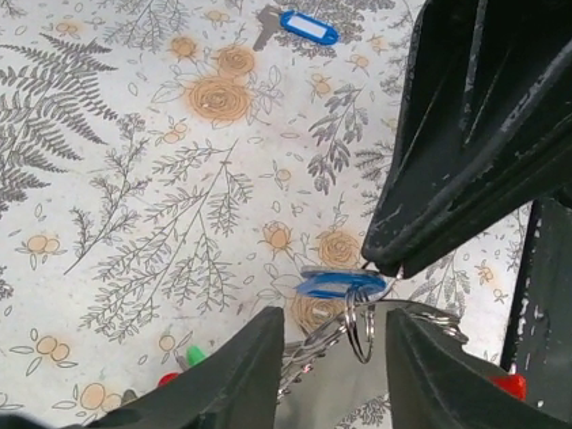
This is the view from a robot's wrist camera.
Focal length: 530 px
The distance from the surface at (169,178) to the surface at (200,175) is 1.9 centimeters.
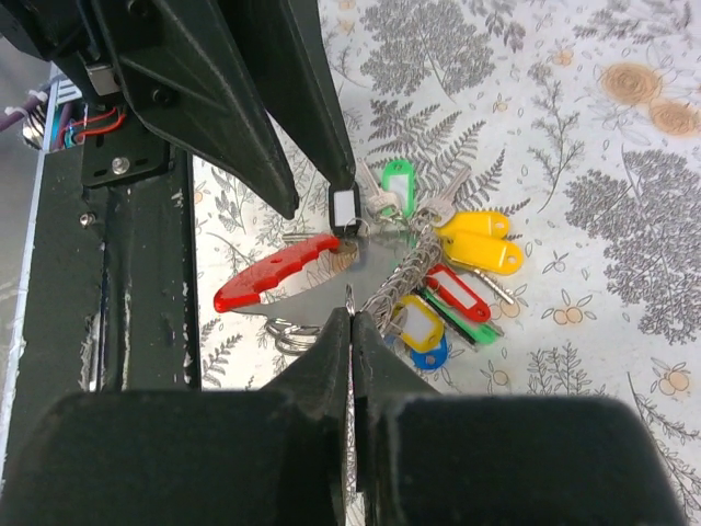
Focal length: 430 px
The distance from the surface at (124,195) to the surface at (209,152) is 22.0 centimeters.
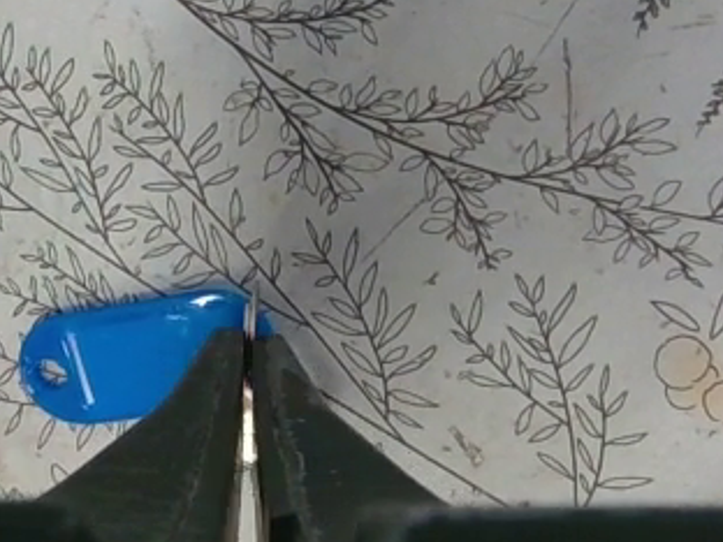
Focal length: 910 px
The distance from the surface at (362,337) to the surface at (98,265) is 4.8 centimeters.
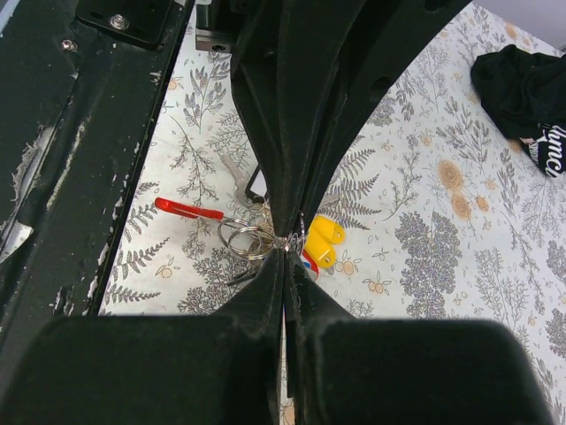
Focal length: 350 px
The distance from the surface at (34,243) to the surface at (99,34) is 19.2 centimeters.
